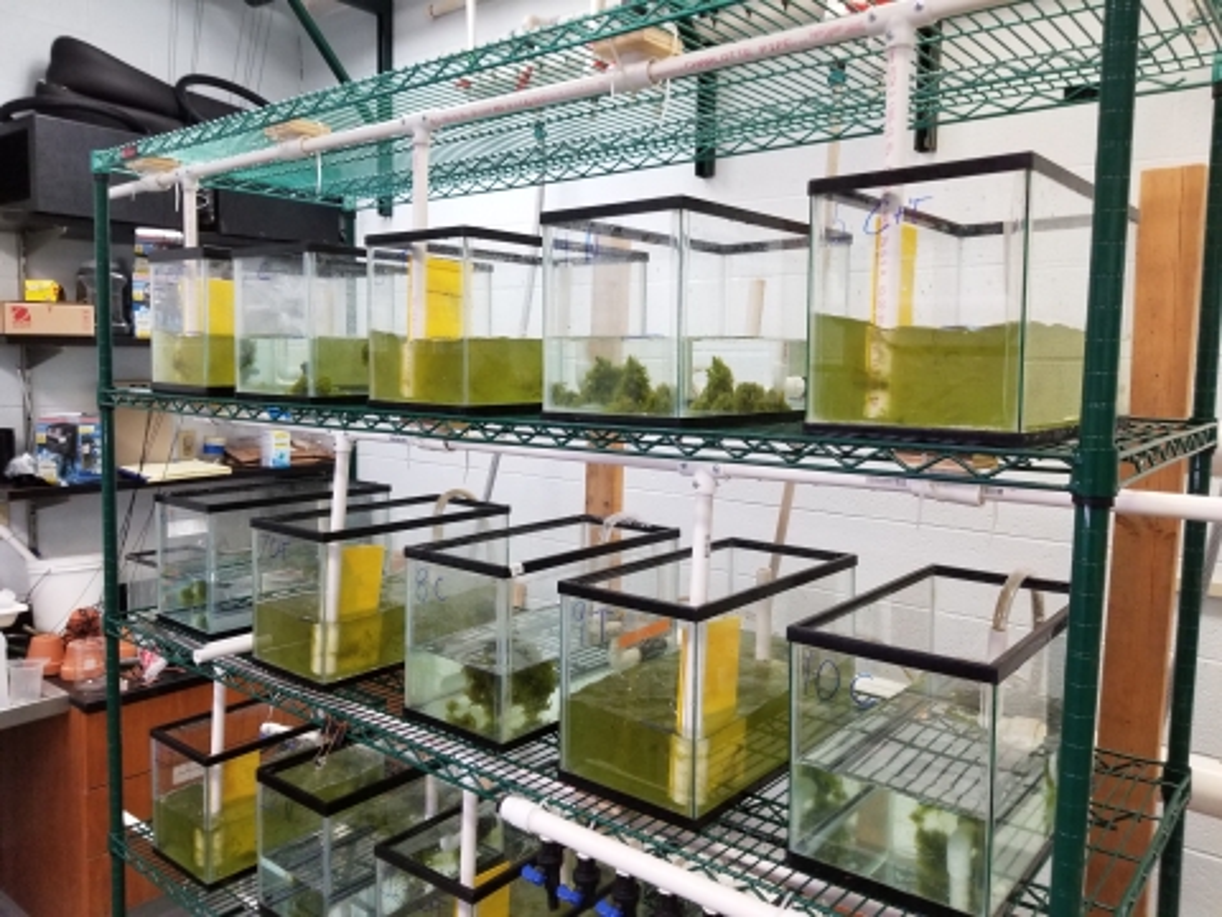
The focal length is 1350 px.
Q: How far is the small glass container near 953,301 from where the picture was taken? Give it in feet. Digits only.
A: 5.9
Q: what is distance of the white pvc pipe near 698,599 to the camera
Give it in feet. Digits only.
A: 6.6
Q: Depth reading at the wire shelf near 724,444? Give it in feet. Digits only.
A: 6.4
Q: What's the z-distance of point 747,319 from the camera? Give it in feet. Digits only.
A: 7.0
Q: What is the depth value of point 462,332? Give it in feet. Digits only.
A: 7.5
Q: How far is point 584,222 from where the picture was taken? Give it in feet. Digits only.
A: 7.0
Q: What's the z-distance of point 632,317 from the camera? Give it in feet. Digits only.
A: 6.8
